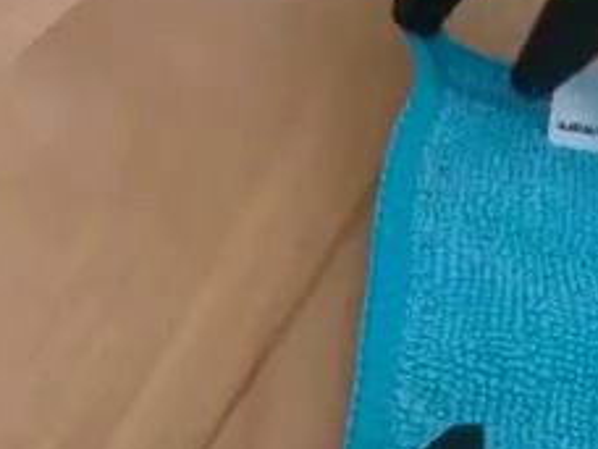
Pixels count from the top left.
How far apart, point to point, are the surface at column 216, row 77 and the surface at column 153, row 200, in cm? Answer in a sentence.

Taking depth into account, the surface at column 216, row 77 and the surface at column 153, row 200 are 3.2 cm apart.

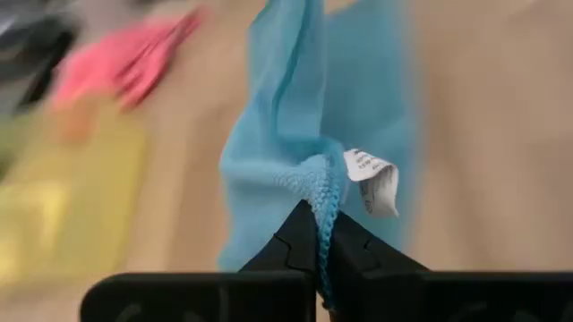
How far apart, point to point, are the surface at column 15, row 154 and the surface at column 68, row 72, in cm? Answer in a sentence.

Taking depth into account, the surface at column 15, row 154 and the surface at column 68, row 72 are 13.1 cm apart.

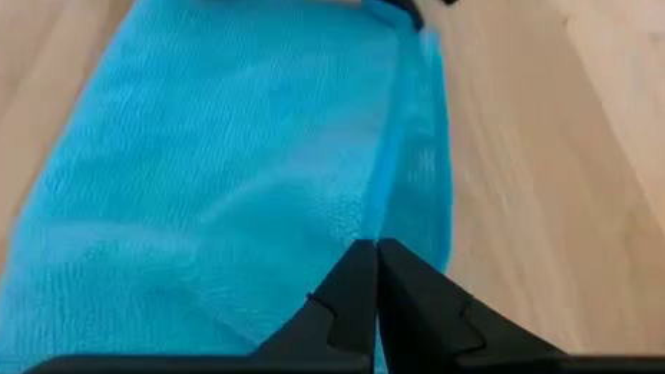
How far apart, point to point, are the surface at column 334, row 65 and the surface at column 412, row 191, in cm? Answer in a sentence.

Taking depth into account, the surface at column 334, row 65 and the surface at column 412, row 191 are 7.6 cm apart.

